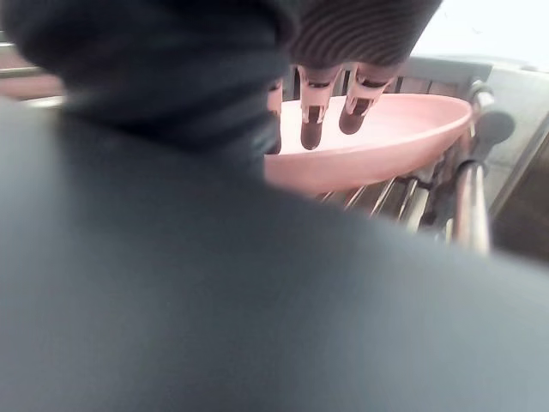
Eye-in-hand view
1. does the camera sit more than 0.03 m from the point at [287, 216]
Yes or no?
Yes
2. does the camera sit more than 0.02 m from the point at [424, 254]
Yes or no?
Yes
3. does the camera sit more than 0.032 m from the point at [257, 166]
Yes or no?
Yes
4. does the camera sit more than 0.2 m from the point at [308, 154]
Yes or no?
No
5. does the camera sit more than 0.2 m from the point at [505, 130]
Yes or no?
No
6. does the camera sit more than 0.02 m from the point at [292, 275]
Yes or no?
Yes
